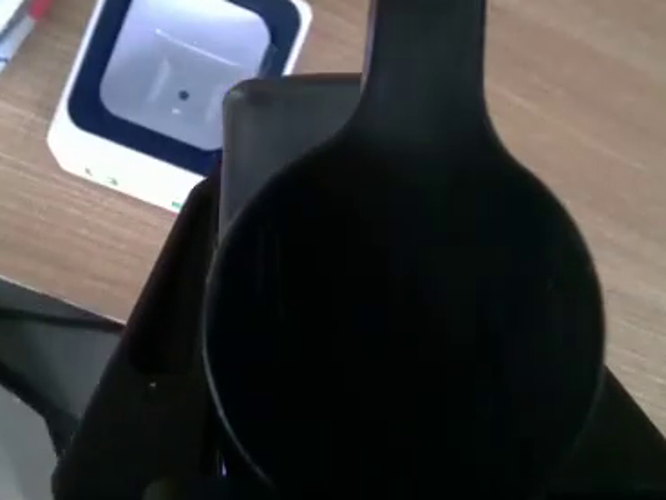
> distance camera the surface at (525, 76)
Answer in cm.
About 37.3 cm.
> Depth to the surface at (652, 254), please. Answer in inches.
Estimated at 15.6 in.
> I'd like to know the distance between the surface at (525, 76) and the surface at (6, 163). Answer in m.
0.310 m
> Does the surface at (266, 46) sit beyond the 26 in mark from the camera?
No.
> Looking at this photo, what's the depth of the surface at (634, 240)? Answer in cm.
Its depth is about 39.3 cm.
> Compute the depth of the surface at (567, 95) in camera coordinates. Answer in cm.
It's about 38.1 cm away.
